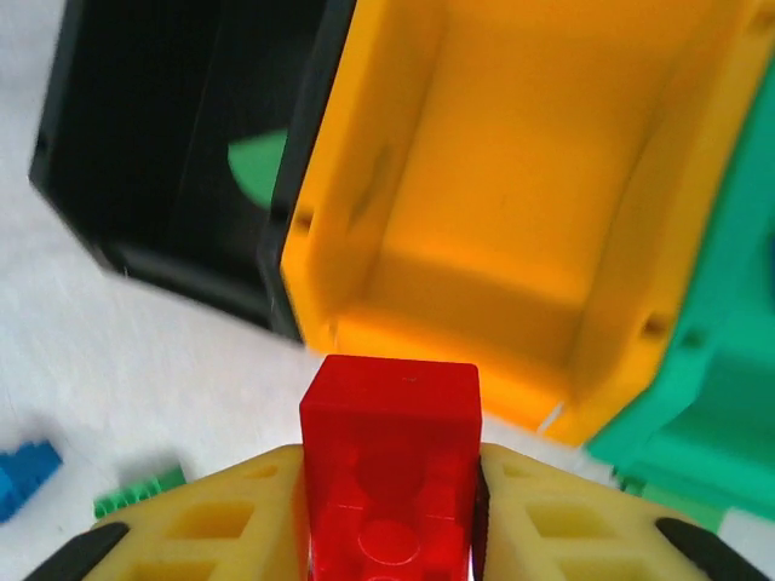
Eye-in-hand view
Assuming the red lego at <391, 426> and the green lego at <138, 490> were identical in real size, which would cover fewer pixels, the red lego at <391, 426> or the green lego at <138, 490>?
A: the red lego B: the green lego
B: the green lego
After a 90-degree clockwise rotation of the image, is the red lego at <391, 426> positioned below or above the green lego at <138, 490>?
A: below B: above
A: below
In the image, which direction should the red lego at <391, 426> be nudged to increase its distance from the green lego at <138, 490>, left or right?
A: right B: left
A: right
